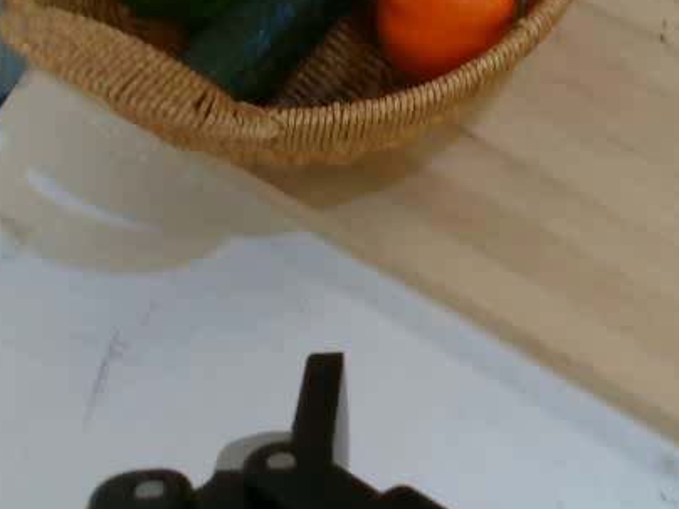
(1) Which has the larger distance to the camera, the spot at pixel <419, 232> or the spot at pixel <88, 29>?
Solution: spot at pixel <419, 232>
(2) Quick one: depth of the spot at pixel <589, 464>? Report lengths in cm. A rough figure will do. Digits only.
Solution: 40
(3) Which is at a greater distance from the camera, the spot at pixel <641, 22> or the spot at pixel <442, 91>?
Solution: spot at pixel <641, 22>
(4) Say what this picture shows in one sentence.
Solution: A woven basket holding a dark green vegetable and a round orange item sits at the edge of a light wooden board, with a black gripper in the foreground above a white surface.
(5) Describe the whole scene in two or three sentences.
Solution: A tan woven basket, partly cut off at the top of the view, holds a long dark green vegetable and a smooth orange item. It rests partly on a pale wooden board that lies on a white surface with a few faint marks, and its shadow falls across both. Part of a black gripper is visible at the bottom.
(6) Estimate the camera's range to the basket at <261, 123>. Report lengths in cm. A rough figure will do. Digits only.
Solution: 37
